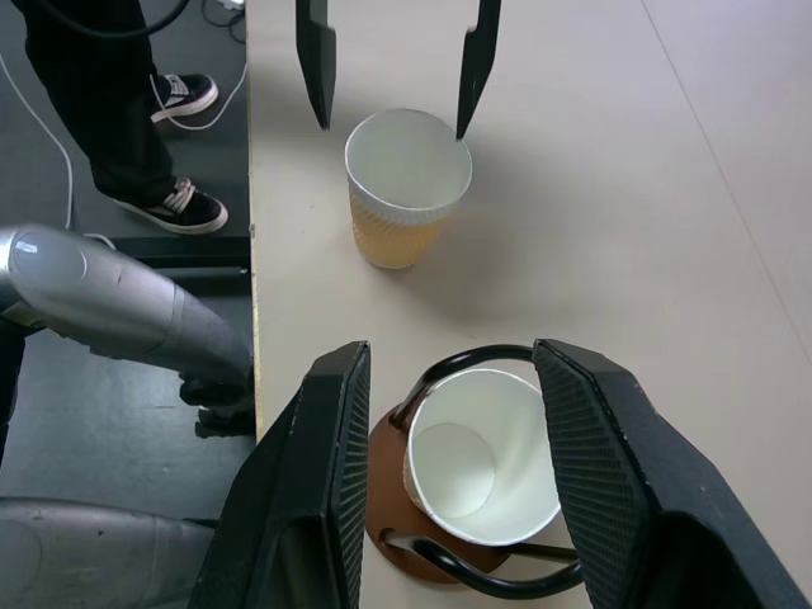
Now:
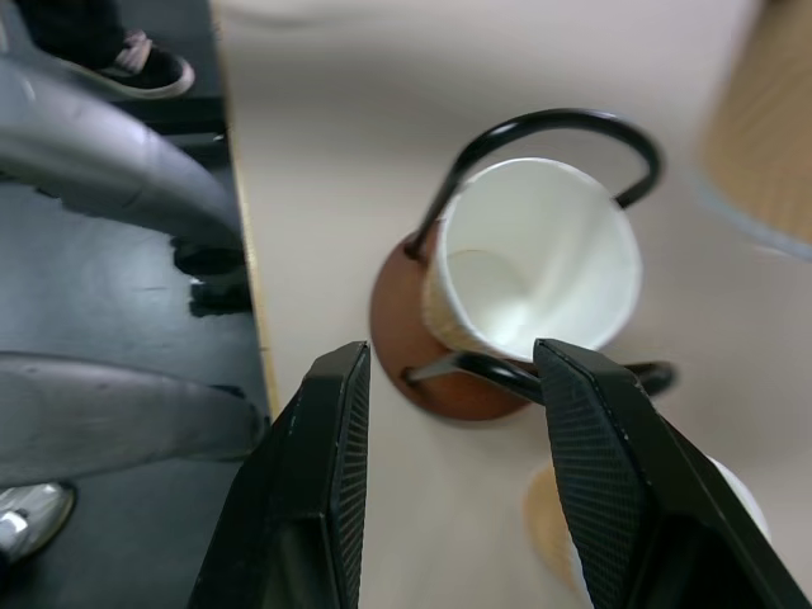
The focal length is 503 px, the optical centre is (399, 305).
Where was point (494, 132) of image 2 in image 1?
[452, 361]
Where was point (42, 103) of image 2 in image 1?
[93, 271]
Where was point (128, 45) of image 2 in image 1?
[176, 190]
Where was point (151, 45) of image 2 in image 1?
[194, 190]
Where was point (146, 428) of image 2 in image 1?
[134, 575]
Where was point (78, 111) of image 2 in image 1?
[121, 275]
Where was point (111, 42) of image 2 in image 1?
[161, 188]
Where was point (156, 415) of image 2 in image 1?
[146, 561]
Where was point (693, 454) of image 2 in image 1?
on the gripper
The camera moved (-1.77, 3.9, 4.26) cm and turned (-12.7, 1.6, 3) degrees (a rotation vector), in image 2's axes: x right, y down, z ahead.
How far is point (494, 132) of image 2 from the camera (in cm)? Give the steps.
In image 1: (452, 361)
Lens distortion: small
Corrected for the turn = (452, 361) rotated by (12.7, -1.6, -3) degrees = (438, 247)
Shift in y = 247 − 132 = 115 px
Pixels from centre = 247 − 305 = -58 px
Depth = (focal length × move down − pixels from centre × move ahead) ÷ shift = (503 × 3.9 − (-58) × 4.26) ÷ 115 = (1961.7 − (-247.08)) ÷ 115 = 2208.78 ÷ 115 = 19.2 cm
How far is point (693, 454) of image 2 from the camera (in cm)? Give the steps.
In image 1: it moves with the camera, so can't triangulate
Depth ≈ 6.5 cm
